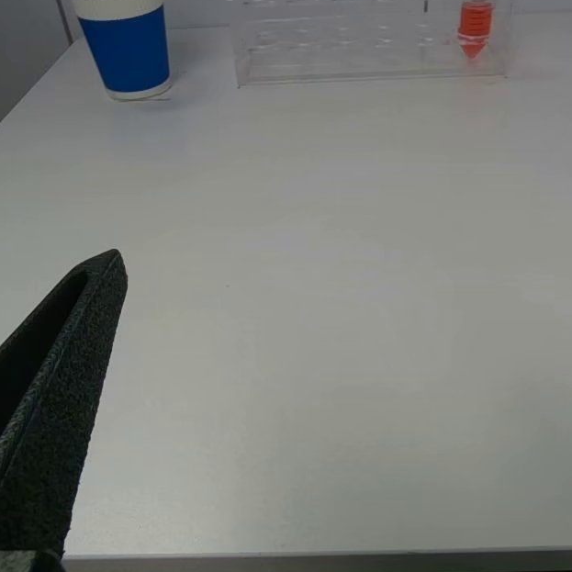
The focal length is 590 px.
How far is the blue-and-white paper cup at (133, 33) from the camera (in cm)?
49.9
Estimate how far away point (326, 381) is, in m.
0.275
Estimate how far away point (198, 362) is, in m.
0.289
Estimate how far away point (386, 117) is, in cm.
47.3
